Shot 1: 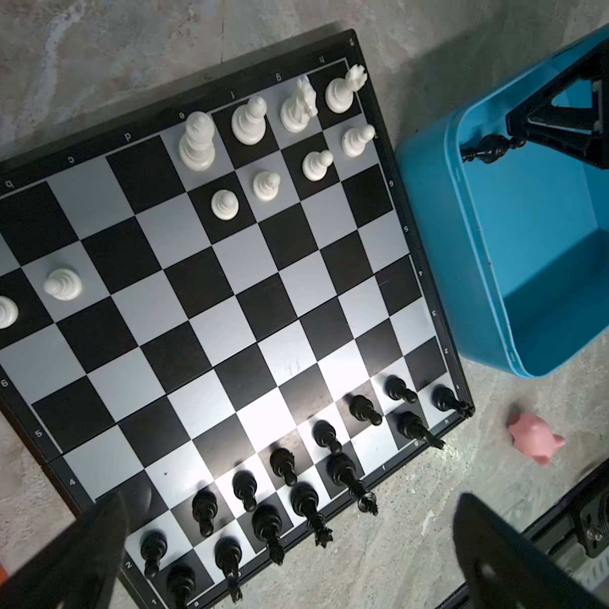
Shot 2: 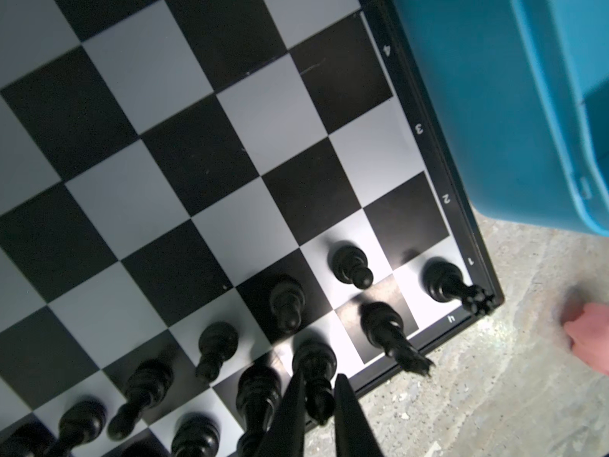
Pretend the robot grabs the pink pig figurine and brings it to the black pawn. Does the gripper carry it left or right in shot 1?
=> left
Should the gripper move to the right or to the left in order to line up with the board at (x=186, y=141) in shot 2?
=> left
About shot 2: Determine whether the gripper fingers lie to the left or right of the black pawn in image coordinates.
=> right
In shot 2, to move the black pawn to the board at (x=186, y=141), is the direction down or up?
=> up
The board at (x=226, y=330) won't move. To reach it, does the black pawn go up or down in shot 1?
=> up
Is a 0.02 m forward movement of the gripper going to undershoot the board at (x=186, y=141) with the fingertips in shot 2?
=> Yes.
